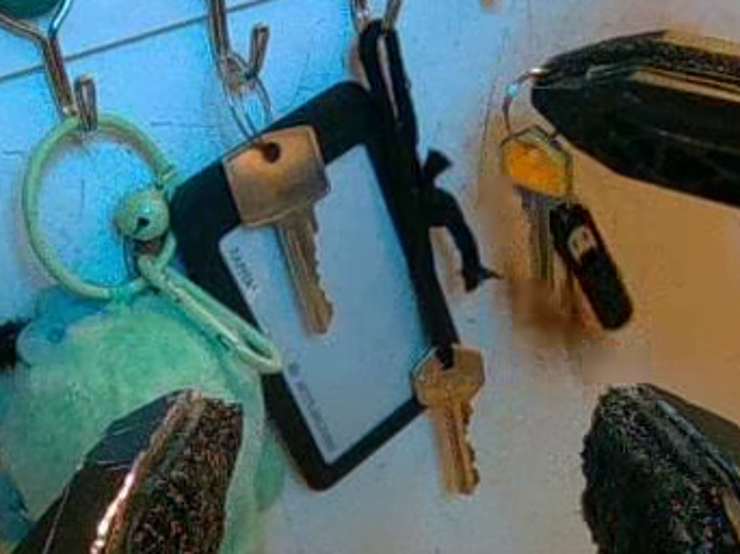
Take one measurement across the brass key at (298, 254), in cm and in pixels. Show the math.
Real size ≈ 5.6 cm
Opposite edges: (265, 135), (319, 331)
Size in the image = √((319 − 265)² + (331 − 135)²) = 203 px
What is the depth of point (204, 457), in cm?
10.2
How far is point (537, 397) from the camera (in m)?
0.301
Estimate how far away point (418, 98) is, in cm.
24.9
